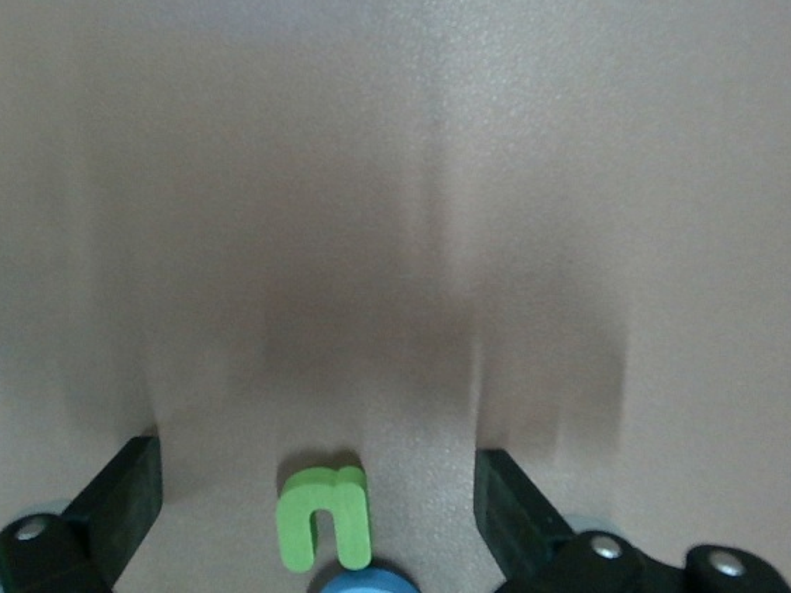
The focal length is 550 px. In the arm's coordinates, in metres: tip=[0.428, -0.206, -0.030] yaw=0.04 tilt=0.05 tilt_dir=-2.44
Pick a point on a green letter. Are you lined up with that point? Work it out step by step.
Green letter: pixel (351, 520)
Where the gripper would land: (325, 467)
Offset right in the image ≈ 0.009 m
Offset up in the image ≈ 0.001 m
Image right, in the arm's axes = (cos(yaw), sin(yaw)) = (cos(0.04), sin(0.04)) = (0.999, 0.040)
Image up, in the arm's axes = (-sin(yaw), cos(yaw)) = (-0.040, 0.999)
Move = offset right × image right + offset up × image up = 0.009 × (0.999, 0.040) + 0.001 × (-0.040, 0.999) = (0.009, 0.001) m
New position = tip + move = (0.428, -0.206) + (0.009, 0.001) = (0.437, -0.205) m
Distance to move = √(0.009² + 0.001²) = 0.009 m
Lined up (within 0.02 m)? 0.009 < 0.02, so yes
